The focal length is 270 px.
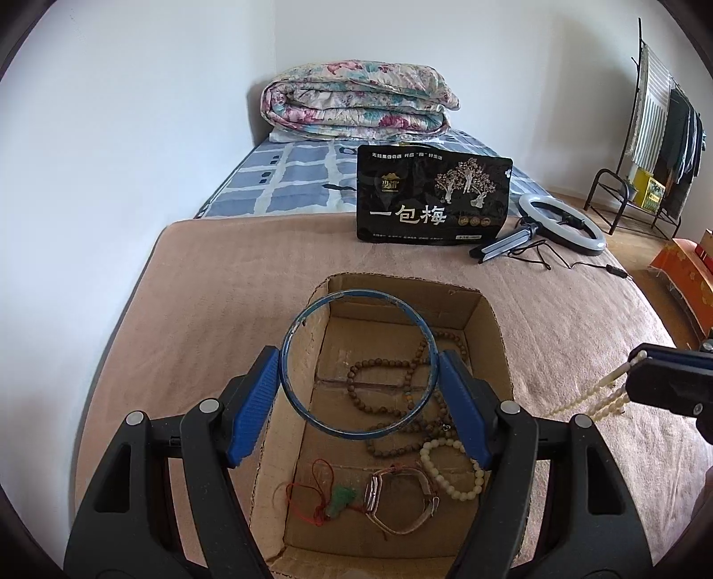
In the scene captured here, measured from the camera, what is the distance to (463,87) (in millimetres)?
1159

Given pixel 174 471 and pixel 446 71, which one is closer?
pixel 174 471

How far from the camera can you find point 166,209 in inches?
16.02

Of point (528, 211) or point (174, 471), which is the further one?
point (528, 211)

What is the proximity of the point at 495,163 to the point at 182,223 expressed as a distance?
521 millimetres

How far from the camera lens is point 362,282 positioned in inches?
10.65

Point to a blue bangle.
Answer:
[357, 364]

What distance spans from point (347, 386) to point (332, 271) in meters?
0.17

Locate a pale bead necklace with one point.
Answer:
(611, 405)

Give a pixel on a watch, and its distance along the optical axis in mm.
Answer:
(396, 503), 158 mm

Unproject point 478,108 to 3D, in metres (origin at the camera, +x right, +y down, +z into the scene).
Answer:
(0.694, -0.993, 1.238)

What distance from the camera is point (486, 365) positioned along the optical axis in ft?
0.73

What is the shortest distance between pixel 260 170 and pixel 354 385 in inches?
26.39

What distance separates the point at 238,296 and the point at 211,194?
0.42 meters

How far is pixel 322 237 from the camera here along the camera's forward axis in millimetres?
418

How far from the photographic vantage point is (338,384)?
240 mm

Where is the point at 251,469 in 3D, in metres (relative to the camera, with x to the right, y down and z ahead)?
(-0.088, 0.157, 0.177)

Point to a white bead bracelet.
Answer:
(452, 468)

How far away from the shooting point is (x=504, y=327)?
299 mm

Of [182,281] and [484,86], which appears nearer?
[182,281]

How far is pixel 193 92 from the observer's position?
415 millimetres

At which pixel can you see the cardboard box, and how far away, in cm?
[490, 320], 23.4 cm

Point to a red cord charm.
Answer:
(325, 494)
